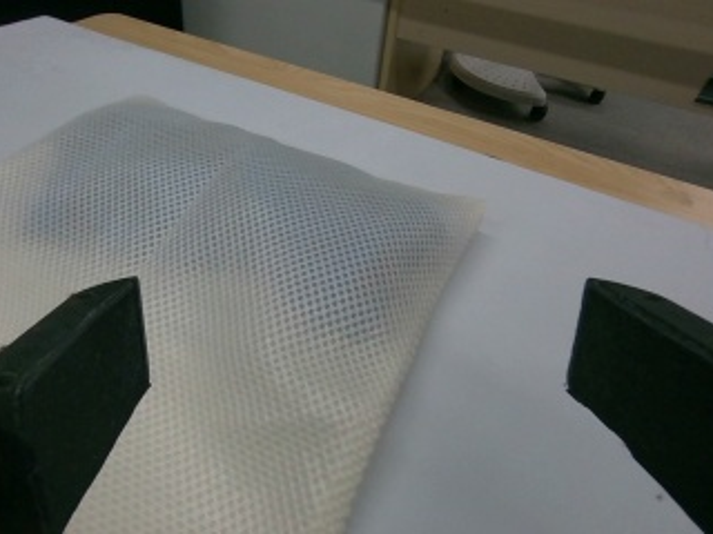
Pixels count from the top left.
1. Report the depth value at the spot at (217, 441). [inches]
7.6 in.
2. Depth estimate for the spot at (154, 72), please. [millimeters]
453 mm.
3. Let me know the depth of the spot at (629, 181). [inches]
16.3 in.
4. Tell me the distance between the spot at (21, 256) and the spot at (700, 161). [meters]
1.761 m.
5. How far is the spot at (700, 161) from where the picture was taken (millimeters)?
1507 mm.
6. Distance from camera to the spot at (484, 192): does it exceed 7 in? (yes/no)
Yes.
